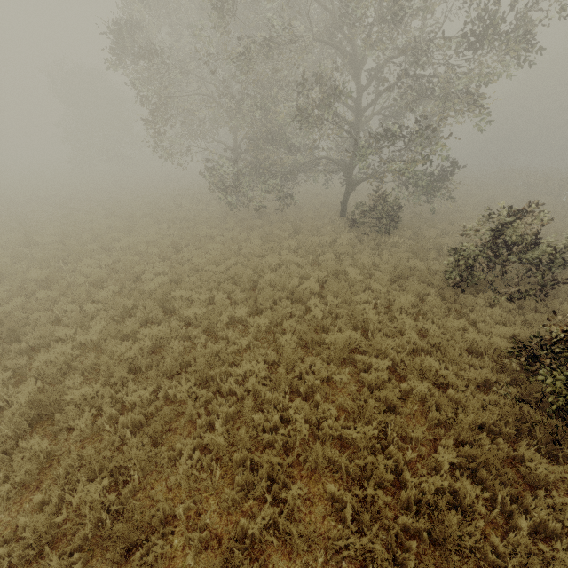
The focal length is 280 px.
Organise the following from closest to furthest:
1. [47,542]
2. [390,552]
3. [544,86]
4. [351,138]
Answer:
[390,552] → [47,542] → [351,138] → [544,86]

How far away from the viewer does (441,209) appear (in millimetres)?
20812

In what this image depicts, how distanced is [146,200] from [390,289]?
67.8 ft

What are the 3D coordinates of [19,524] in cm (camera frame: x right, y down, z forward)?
(-354, 321, 379)

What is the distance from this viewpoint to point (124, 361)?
21.4 ft

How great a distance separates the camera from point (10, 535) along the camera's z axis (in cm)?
383

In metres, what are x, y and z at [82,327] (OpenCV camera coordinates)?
(-5.76, 1.23, 8.10)

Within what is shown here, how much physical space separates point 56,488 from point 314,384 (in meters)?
4.55

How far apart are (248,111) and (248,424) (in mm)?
15773

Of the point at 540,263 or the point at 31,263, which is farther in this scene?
the point at 31,263

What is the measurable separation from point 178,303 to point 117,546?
5.85m

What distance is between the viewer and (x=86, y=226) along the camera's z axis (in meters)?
16.2

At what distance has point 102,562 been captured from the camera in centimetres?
371

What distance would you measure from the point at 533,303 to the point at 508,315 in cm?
93

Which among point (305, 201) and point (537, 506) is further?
point (305, 201)

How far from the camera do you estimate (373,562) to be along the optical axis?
3727 mm

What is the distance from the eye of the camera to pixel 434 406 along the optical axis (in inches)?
222

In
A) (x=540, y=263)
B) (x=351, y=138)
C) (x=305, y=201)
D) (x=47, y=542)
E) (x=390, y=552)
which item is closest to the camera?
(x=390, y=552)

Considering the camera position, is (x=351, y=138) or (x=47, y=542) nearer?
(x=47, y=542)

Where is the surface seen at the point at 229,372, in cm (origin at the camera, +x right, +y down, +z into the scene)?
(-123, 199, 639)

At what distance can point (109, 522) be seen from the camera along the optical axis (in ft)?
12.8

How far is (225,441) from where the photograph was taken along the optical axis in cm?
498
